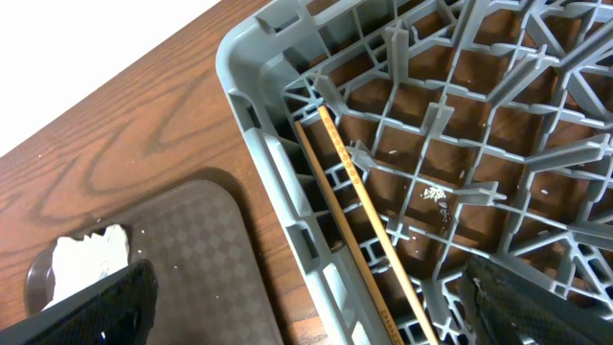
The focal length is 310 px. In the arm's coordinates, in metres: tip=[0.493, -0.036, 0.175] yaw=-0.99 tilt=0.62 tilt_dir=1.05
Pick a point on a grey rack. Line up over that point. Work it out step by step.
Grey rack: at (282, 53)
Where the gripper would land: (366, 237)
Gap right in the picture: about -0.058 m
Gap up in the picture: about 0.142 m
Picture right, in the arm's axes = (cos(yaw), sin(yaw)) = (cos(-0.99), sin(-0.99)) = (0.549, -0.836)
Picture up, in the arm's axes = (-sin(yaw), cos(yaw)) = (0.836, 0.549)
Move = gap right * picture right + gap up * picture up = -0.058 * (0.549, -0.836) + 0.142 * (0.836, 0.549) = (0.087, 0.126) m
Goal = tip + move = (0.493, -0.036) + (0.087, 0.126) = (0.580, 0.090) m
Length of the move = sqrt(0.087^2 + 0.126^2) = 0.153 m
Lined up before the move (within 0.02 m)? 0.153 >= 0.02, so no
